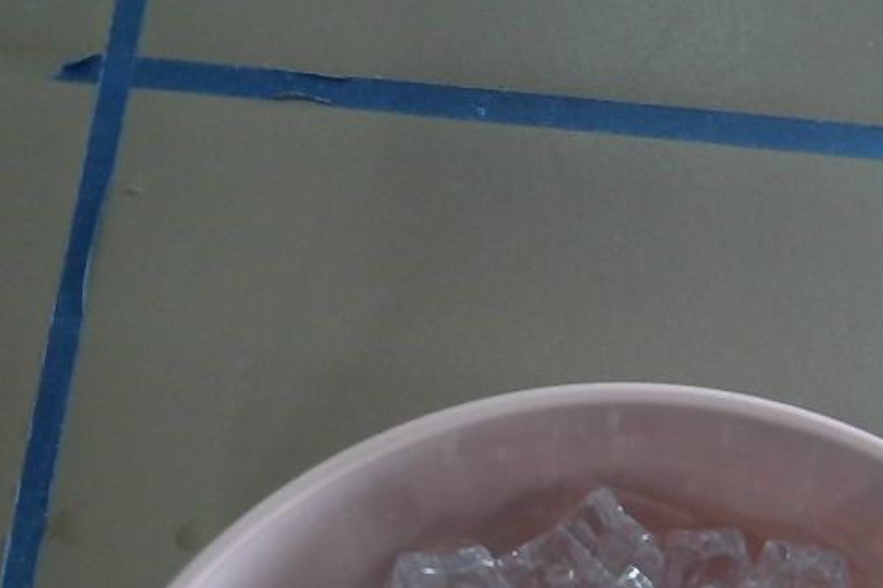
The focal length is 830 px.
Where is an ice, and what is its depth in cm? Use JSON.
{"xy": [704, 558], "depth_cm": 19.4}
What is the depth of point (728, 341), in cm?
24.0
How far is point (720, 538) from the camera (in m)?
0.194
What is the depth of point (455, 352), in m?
0.243
